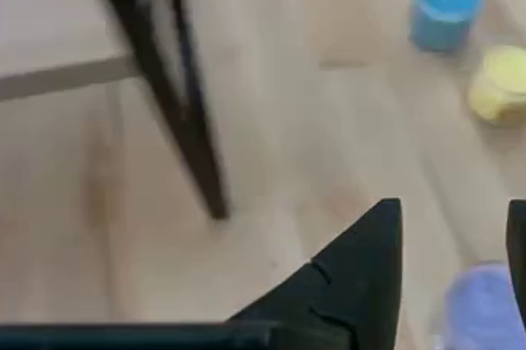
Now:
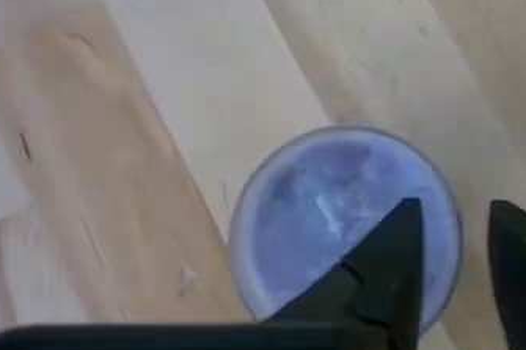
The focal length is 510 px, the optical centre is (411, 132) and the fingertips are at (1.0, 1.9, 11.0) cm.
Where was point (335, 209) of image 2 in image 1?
[490, 300]
